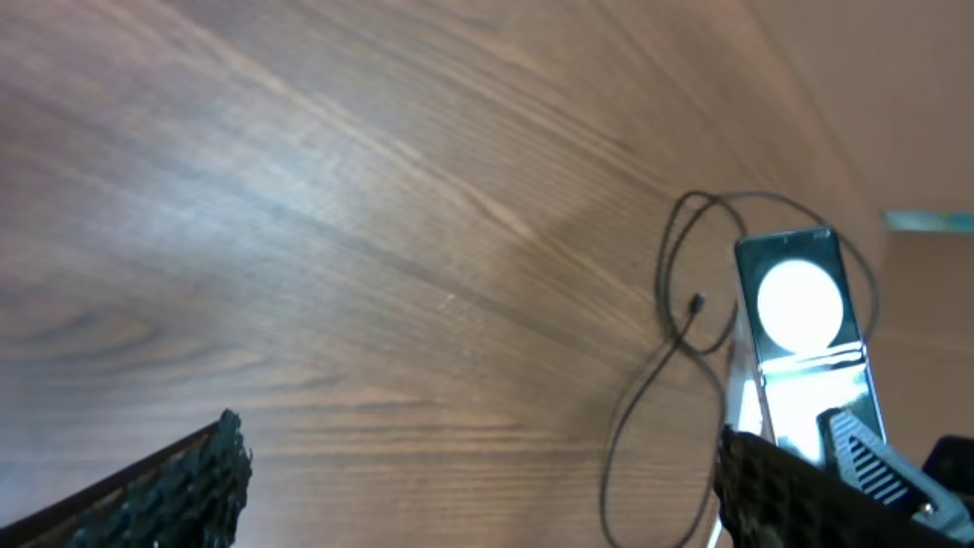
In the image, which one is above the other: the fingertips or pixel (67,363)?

Pixel (67,363).

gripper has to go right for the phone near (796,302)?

Yes.

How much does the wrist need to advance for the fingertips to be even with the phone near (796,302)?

18 centimeters.

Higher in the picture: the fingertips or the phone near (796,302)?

The phone near (796,302).

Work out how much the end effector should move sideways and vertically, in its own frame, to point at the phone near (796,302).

Right: 18 centimeters, down: 7 centimeters.

